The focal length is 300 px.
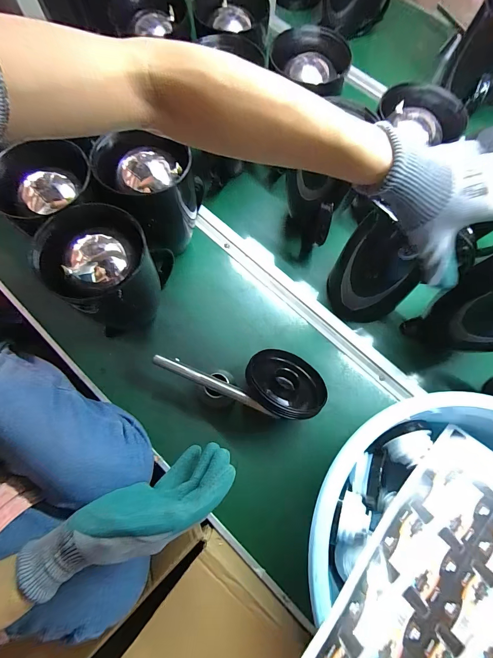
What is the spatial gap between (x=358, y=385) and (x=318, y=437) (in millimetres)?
111

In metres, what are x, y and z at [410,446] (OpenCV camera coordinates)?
(0.225, 0.161, 0.413)

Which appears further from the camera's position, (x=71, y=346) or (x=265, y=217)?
(x=265, y=217)

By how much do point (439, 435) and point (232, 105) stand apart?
0.463 meters

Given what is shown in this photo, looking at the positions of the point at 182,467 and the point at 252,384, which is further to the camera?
the point at 252,384

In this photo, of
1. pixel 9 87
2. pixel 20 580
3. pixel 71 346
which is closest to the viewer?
pixel 9 87

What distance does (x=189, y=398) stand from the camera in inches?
19.24

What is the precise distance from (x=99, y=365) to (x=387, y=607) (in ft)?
1.623

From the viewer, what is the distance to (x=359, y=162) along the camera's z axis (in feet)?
0.810

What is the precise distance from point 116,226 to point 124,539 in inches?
13.35

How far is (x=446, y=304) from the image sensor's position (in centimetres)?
50.1

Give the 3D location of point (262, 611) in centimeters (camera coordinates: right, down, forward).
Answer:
(2.2, 37.1, 39.5)

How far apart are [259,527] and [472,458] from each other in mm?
309

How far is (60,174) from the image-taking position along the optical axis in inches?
15.98

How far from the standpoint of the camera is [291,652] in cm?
40.2

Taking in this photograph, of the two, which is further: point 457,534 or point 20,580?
point 457,534

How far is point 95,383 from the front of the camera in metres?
0.492

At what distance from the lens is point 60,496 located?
1.132ft

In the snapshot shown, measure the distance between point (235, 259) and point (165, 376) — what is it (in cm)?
24.8

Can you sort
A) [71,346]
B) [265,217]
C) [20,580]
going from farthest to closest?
[265,217] → [71,346] → [20,580]

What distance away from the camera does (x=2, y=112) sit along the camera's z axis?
0.180m

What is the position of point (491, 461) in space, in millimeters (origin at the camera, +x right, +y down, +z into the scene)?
(325, 175, 399)

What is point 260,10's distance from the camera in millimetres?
503
